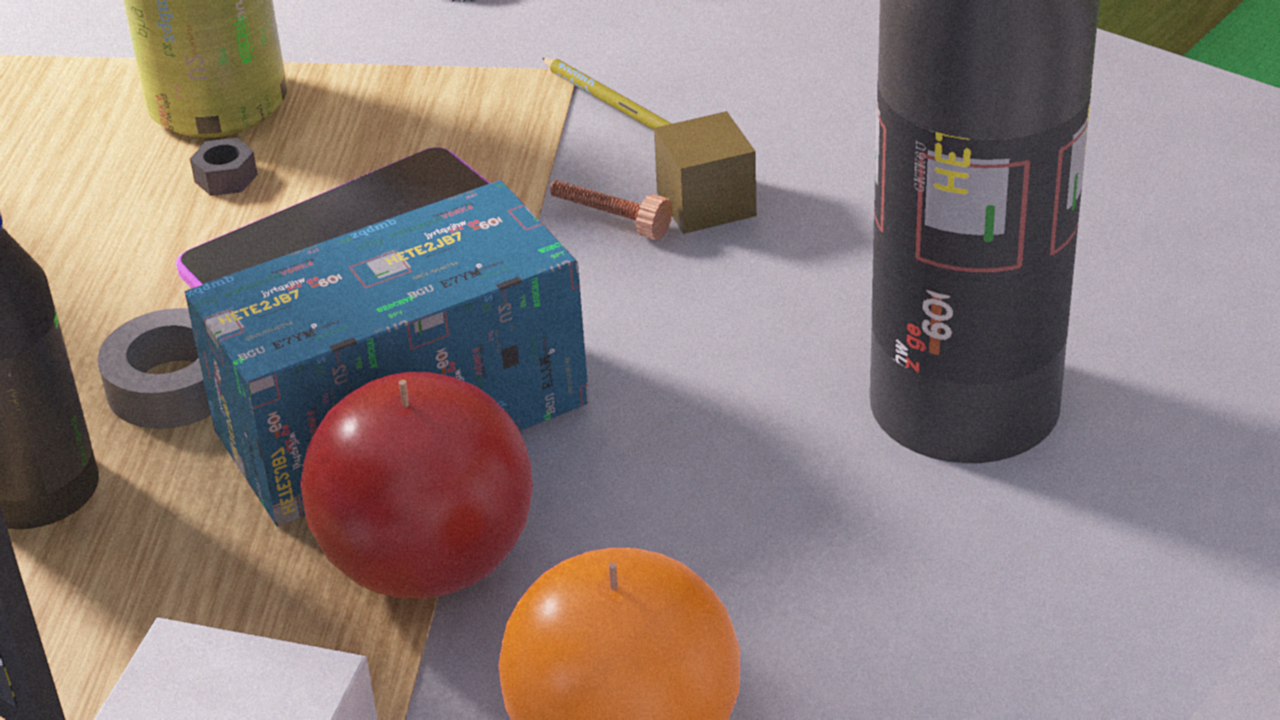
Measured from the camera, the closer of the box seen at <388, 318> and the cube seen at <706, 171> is the box.
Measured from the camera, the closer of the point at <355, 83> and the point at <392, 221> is the point at <392, 221>.
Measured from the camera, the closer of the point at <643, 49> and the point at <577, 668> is the point at <577, 668>.
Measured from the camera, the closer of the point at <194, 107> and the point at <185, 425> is the point at <185, 425>.
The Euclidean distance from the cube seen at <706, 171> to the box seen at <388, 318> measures 0.200 meters.
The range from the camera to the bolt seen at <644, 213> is 0.980 meters.
